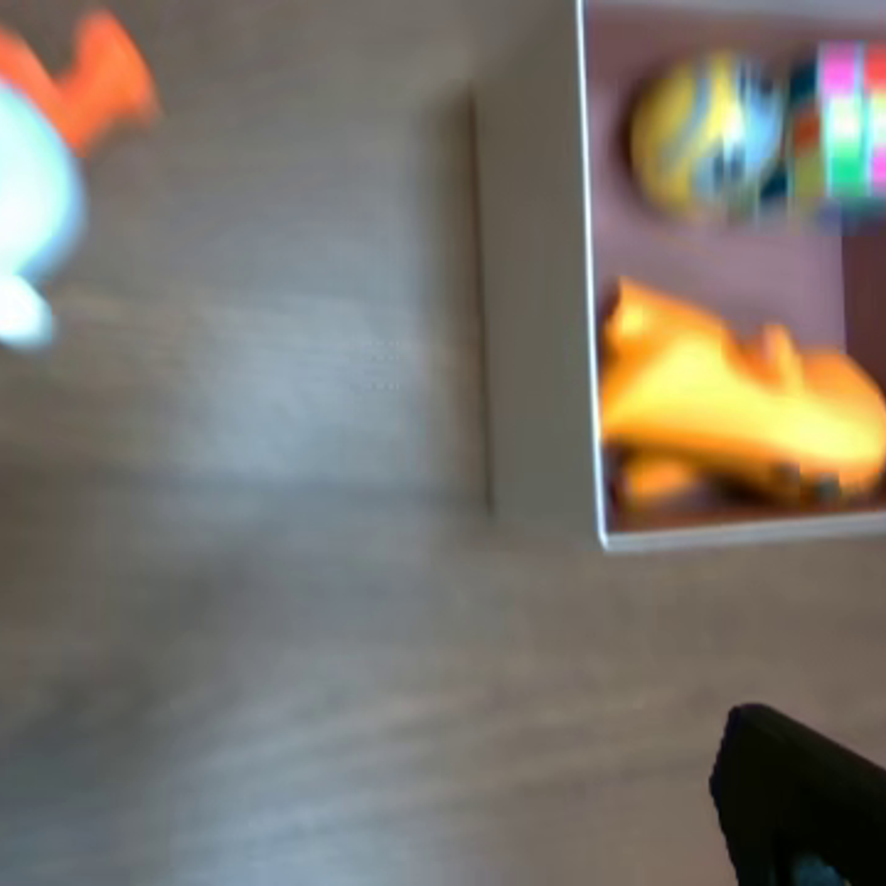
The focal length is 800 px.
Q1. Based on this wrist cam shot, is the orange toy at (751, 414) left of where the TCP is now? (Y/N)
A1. N

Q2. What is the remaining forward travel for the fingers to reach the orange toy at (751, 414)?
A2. approx. 8.2in

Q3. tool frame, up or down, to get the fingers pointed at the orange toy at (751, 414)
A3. down

